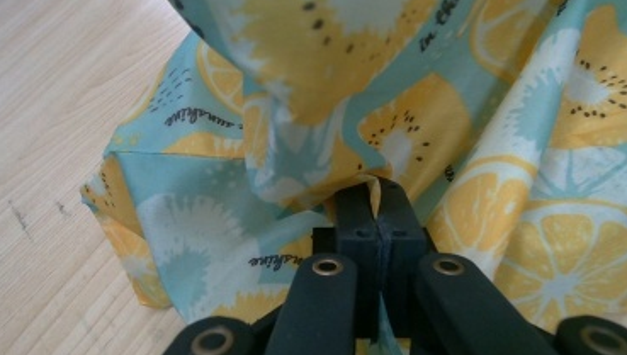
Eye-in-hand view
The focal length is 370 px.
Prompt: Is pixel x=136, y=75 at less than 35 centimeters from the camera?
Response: Yes.

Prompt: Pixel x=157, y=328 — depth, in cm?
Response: Approximately 15.2 centimeters.

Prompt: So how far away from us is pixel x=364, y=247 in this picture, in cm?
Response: Approximately 7.9 centimeters.

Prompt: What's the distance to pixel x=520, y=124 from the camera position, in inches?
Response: Approximately 4.6 inches.

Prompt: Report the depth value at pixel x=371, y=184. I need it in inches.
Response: Approximately 4.3 inches.

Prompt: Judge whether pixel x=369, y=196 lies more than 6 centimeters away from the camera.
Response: Yes.

